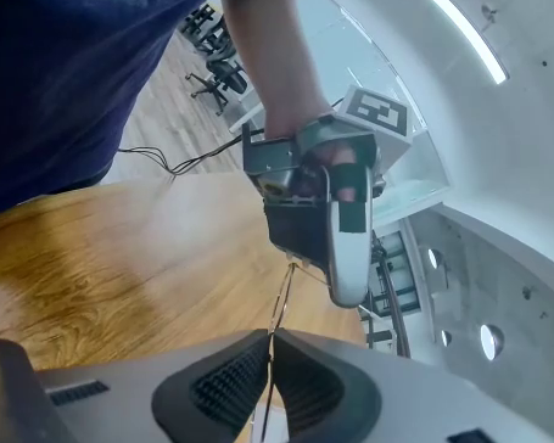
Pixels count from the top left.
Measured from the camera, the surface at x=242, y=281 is 0.34 metres away.
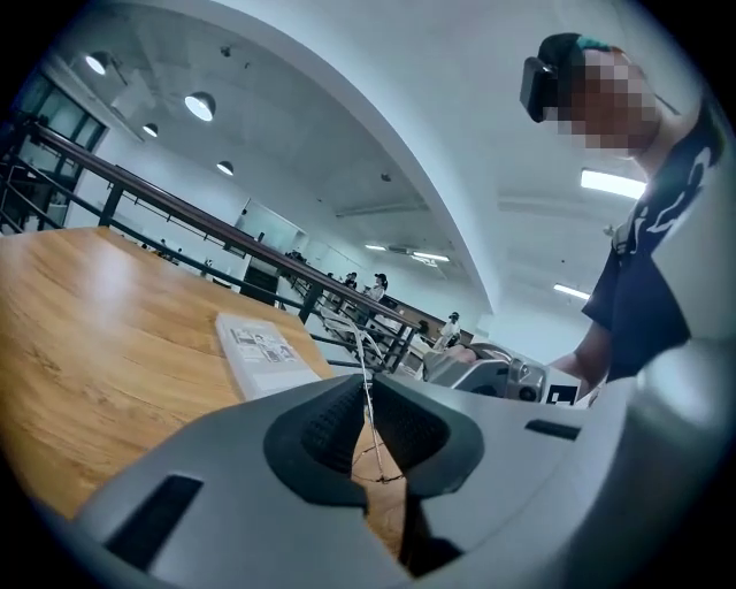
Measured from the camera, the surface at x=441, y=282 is 5.07 metres away.
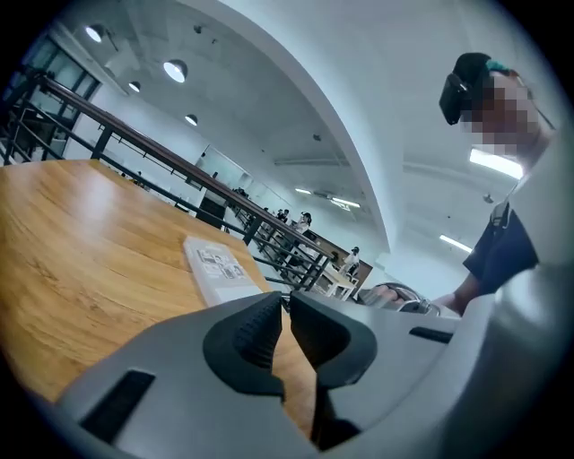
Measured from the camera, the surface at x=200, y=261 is 0.33 metres away.
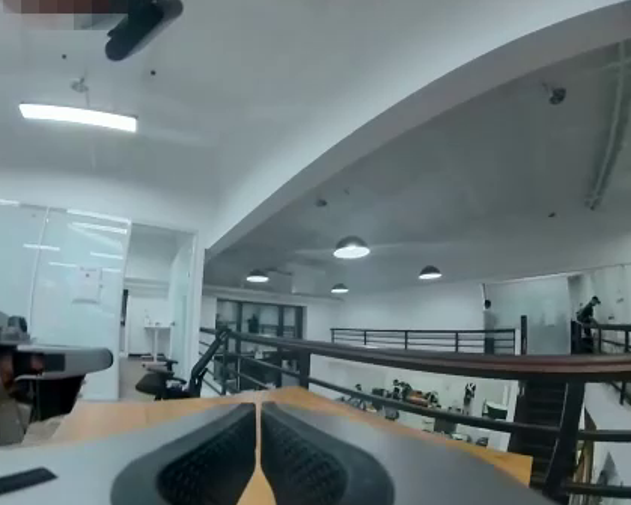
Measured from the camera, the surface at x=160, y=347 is 4.03 metres away.
